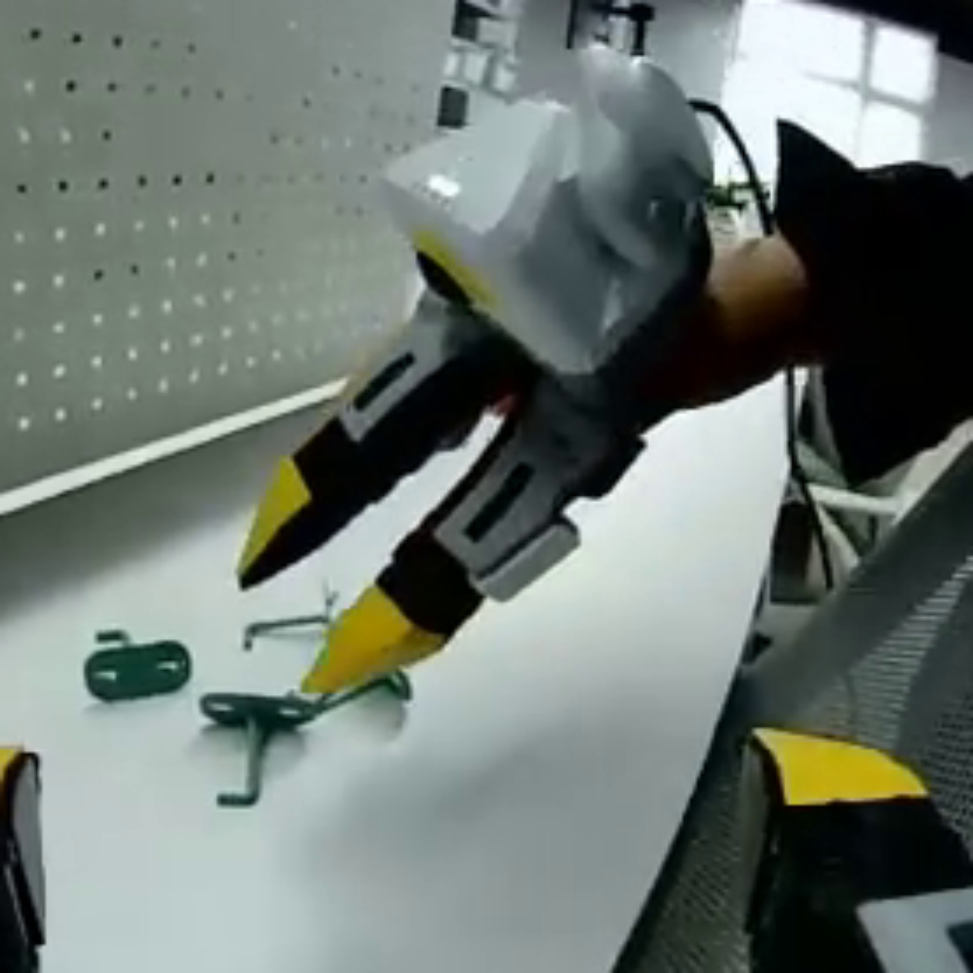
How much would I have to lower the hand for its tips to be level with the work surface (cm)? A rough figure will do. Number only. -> 14
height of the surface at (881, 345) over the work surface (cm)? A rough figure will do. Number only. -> 19
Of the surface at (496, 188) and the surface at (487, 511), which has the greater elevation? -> surface at (496, 188)
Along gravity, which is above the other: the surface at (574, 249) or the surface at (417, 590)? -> surface at (574, 249)
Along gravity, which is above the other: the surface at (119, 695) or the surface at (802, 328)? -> surface at (802, 328)
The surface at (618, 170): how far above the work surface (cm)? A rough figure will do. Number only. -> 23
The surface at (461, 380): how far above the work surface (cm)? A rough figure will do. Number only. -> 15
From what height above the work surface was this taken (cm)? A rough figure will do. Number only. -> 23
